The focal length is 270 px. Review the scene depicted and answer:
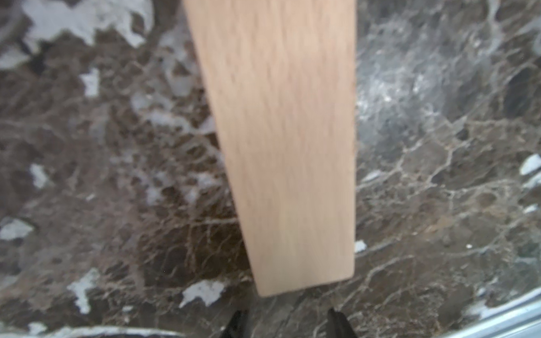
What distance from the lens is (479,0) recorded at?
5.9 cm

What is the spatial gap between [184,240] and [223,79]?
5.2 centimetres

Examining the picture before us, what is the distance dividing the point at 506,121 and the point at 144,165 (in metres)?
0.102

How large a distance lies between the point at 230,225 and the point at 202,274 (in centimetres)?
2.2

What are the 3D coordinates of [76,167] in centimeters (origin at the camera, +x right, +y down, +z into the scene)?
(-4.8, 0.0, 7.1)

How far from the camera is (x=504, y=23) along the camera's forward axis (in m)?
0.062

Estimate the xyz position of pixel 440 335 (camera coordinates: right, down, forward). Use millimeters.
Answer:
(85, 78, 125)

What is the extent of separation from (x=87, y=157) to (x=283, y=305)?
7.9 cm

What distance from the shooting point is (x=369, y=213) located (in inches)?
3.36

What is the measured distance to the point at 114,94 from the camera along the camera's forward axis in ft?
0.208

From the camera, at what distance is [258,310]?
10.3 centimetres

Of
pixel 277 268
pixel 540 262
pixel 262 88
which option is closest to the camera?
pixel 262 88

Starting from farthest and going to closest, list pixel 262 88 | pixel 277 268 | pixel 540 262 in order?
pixel 540 262, pixel 277 268, pixel 262 88

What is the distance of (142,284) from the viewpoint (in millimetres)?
91

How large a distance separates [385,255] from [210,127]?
0.243 feet

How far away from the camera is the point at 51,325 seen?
0.315 feet

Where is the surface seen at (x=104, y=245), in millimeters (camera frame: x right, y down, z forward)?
(-48, 21, 82)

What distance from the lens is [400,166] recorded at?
0.078 metres

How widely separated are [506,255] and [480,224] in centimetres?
2.6

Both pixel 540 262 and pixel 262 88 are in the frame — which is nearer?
pixel 262 88

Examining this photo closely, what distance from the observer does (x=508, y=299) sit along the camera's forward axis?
0.384 ft

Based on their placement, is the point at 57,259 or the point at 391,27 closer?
the point at 391,27
